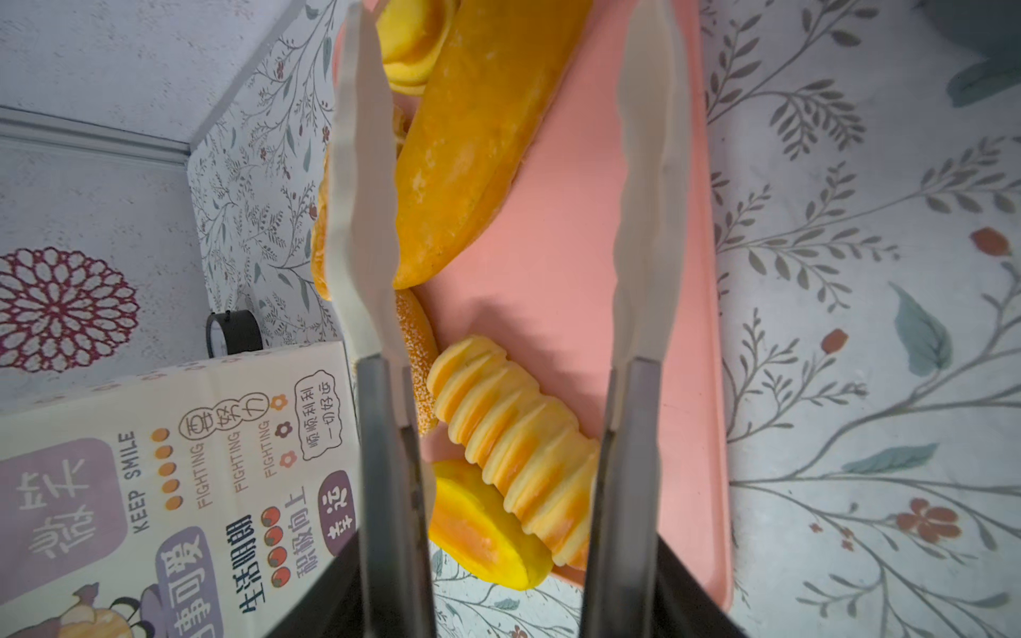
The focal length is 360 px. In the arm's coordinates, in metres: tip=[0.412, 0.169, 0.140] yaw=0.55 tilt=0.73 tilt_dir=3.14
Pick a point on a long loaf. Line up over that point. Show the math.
Long loaf: at (475, 139)
Spot straight below the gripper: (641, 389)
Gap right in the picture: about -0.068 m
Gap up in the picture: about 0.119 m
Picture right, in the arm's axes = (cos(yaw), sin(yaw)) = (cos(0.55), sin(0.55)) = (0.853, 0.523)
Picture up, in the arm's axes = (-sin(yaw), cos(yaw)) = (-0.523, 0.853)
Move = gap right * picture right + gap up * picture up = -0.068 * (0.853, 0.523) + 0.119 * (-0.523, 0.853) = (-0.120, 0.066) m
Target = tip + move = (0.412, 0.169) + (-0.120, 0.066) = (0.292, 0.235) m
Length of the move = sqrt((-0.120)^2 + 0.066^2) = 0.137 m
Lined up before moving (within 0.02 m)? 0.137 >= 0.02, so no
